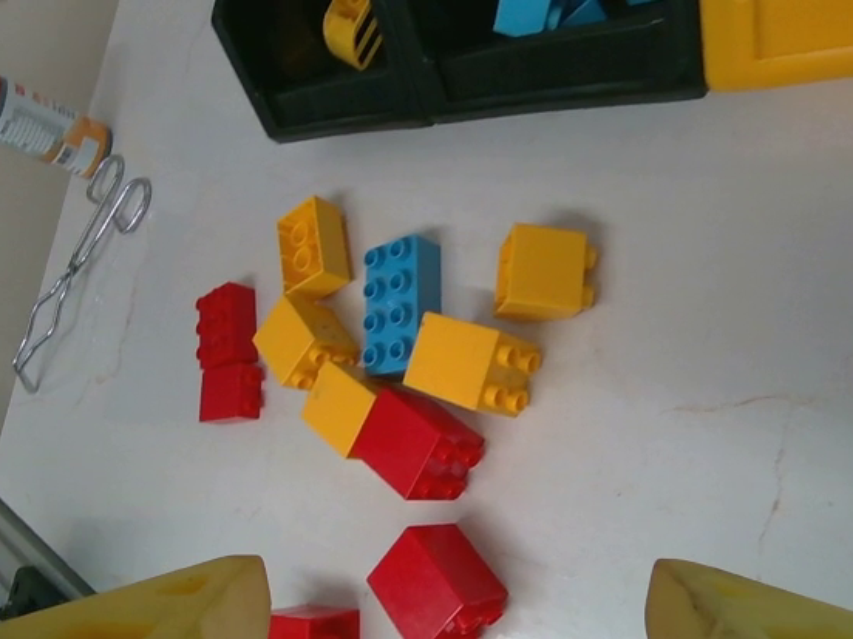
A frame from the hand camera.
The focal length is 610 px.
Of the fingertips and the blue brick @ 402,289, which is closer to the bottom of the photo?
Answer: the fingertips
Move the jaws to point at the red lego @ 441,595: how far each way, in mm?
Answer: 5 mm left; 101 mm down
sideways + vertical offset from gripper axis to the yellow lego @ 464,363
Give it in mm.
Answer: 3 mm right; 31 mm down
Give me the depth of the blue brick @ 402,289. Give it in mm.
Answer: 273 mm
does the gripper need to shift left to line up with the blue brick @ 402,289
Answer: yes
